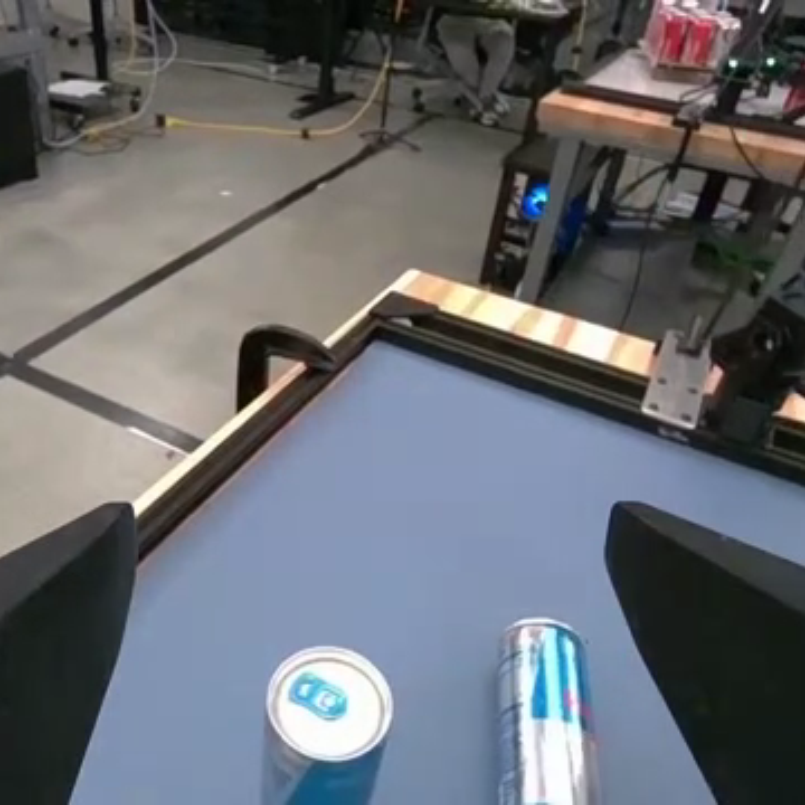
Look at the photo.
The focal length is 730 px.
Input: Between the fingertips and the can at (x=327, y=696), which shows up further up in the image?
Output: The fingertips.
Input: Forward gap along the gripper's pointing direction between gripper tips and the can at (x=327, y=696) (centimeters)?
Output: 14.2 centimeters.
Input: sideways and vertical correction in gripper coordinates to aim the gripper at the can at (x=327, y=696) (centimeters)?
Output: Left by 0.2 centimeters and down by 15.7 centimeters.
